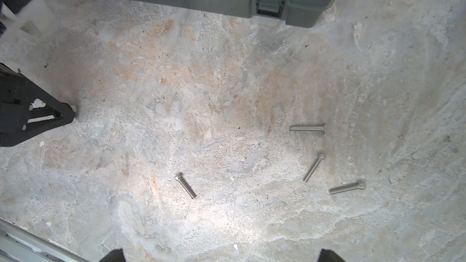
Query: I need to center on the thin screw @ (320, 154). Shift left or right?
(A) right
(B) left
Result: (A) right
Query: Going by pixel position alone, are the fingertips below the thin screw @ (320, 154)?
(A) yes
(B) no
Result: (A) yes
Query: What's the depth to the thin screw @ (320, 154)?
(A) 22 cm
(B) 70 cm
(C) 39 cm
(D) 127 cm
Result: (A) 22 cm
